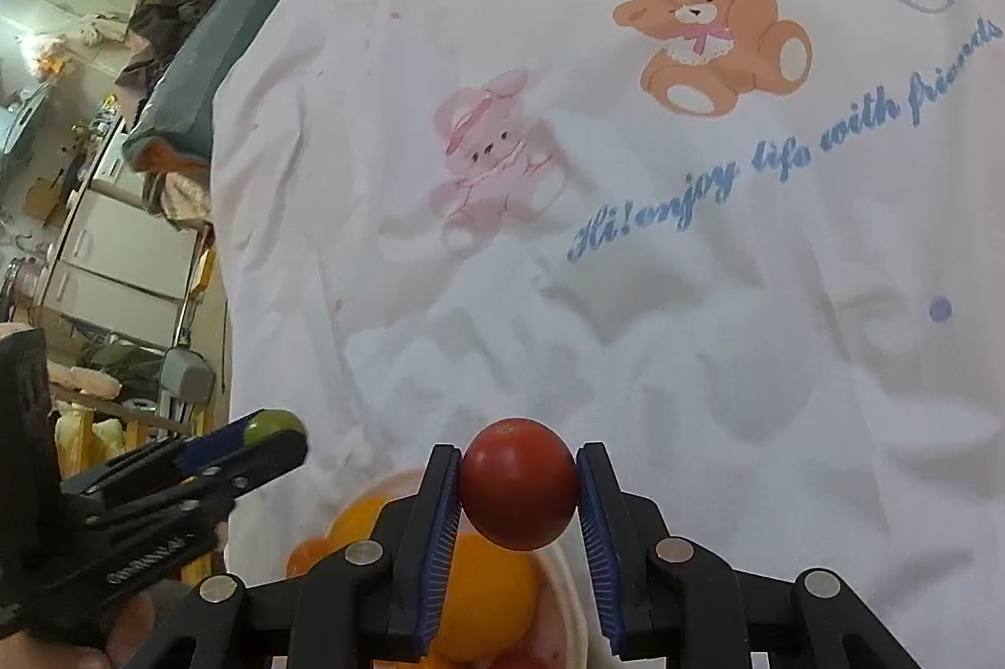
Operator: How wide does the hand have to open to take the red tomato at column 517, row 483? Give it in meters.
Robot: Maybe 0.031 m.
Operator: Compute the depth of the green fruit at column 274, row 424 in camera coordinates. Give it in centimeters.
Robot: 21.6 cm, roughly.
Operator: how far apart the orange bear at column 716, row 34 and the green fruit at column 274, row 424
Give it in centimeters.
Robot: Close to 31.8 cm.
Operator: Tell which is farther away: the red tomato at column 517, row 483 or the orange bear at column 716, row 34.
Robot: The orange bear is further.
